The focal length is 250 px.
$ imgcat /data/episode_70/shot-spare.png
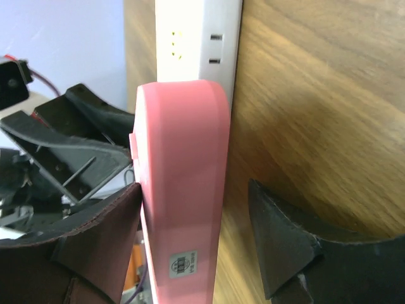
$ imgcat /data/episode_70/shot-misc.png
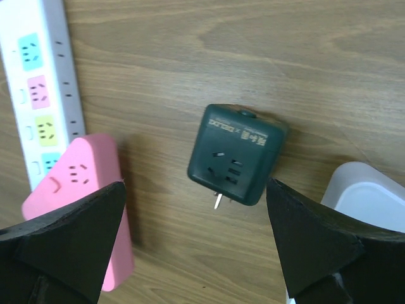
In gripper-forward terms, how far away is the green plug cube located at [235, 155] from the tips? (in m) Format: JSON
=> {"answer_m": 0.024}
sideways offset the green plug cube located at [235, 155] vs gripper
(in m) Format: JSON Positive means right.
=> {"right_m": 0.026}
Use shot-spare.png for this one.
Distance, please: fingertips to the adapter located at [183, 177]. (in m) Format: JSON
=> {"answer_m": 0.059}
